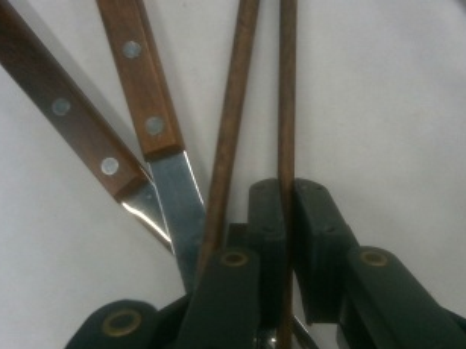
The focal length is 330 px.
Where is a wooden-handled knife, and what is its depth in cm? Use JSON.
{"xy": [129, 59], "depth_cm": 10.9}
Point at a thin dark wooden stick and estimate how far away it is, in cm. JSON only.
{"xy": [223, 161], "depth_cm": 10.5}
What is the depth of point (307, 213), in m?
0.08
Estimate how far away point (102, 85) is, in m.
0.12
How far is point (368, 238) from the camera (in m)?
0.11
